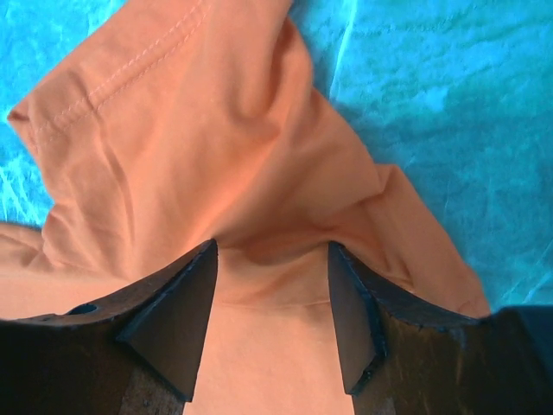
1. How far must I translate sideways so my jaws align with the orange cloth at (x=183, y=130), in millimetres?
Left 35 mm
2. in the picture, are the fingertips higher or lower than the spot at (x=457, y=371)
Higher
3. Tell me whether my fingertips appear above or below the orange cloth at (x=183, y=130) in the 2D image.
Below
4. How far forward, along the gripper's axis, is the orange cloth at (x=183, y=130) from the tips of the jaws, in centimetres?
2.9 cm
